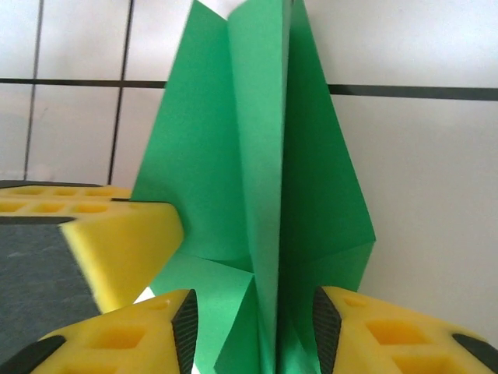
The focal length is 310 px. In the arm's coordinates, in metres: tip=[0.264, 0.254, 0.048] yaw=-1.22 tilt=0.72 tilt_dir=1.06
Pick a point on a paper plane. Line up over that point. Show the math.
Paper plane: at (257, 156)
Where the gripper would land: (288, 285)
Error right in the picture ~ 0.000 m
Error up in the picture ~ 0.046 m
Picture right, in the arm's axes = (cos(yaw), sin(yaw)) = (cos(-1.22), sin(-1.22)) = (0.344, -0.939)
Picture up, in the arm's axes = (-sin(yaw), cos(yaw)) = (0.939, 0.344)
Move = error right * picture right + error up * picture up = 0.000 * (0.344, -0.939) + 0.046 * (0.939, 0.344) = (0.043, 0.016) m
Target = tip + move = (0.264, 0.254) + (0.043, 0.016) = (0.307, 0.270) m
Distance to move = sqrt(0.043**2 + 0.016**2) = 0.046 m
Lined up before the move (within 0.02 m)? 0.046 >= 0.02, so no
